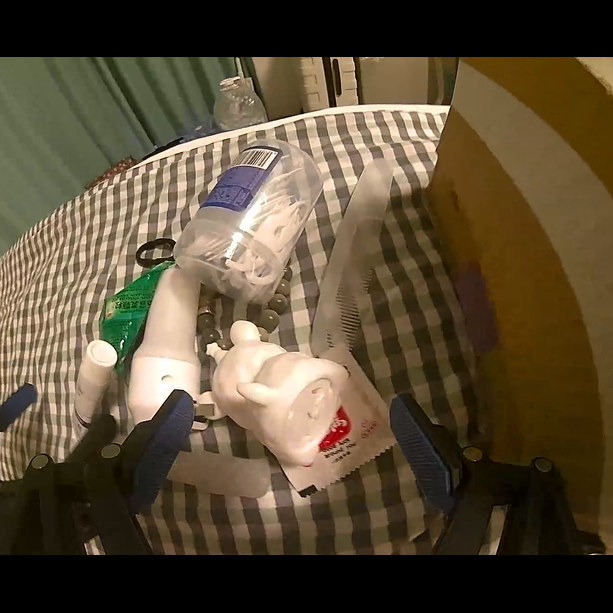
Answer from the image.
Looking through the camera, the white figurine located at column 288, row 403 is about 4 inches away.
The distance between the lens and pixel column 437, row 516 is 4 inches.
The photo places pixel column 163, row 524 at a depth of 4 inches.
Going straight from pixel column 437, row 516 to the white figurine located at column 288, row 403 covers 4 inches.
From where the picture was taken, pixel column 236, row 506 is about 5 inches away.
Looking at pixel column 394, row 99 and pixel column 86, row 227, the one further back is pixel column 394, row 99.
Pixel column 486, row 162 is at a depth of 3 inches.
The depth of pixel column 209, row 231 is 5 inches.
